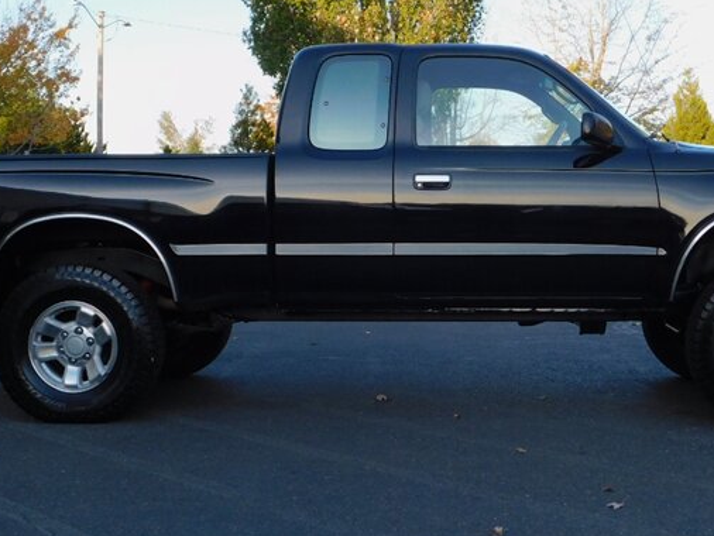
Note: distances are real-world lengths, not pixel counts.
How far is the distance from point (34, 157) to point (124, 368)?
1298mm

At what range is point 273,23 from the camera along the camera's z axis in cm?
2984

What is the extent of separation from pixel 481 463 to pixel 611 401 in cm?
174

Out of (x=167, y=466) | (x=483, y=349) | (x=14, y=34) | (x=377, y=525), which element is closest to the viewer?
(x=377, y=525)

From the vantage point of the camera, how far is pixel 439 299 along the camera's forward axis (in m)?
5.93

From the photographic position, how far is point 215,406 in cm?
653

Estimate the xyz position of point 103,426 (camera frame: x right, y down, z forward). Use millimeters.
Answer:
(-1420, 889, 6029)

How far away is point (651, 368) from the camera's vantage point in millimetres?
7684

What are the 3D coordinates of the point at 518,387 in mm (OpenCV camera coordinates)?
(1071, 789, 7030)

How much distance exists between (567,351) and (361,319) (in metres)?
3.04

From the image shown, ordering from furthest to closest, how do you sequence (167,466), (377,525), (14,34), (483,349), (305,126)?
1. (14,34)
2. (483,349)
3. (305,126)
4. (167,466)
5. (377,525)

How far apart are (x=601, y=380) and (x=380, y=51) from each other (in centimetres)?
277

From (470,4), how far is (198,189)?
25.0 meters

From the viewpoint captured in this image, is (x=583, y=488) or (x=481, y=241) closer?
(x=583, y=488)

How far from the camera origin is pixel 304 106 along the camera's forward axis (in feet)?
19.9

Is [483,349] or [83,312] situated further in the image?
[483,349]

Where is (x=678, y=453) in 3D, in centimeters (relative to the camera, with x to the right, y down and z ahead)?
(159, 92, 523)

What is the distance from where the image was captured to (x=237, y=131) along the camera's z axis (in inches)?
1683

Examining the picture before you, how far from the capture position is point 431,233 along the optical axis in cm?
584

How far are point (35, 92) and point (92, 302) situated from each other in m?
25.0

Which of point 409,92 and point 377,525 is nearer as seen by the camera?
point 377,525

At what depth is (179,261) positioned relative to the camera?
598 centimetres

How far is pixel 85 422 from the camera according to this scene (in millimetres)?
6059
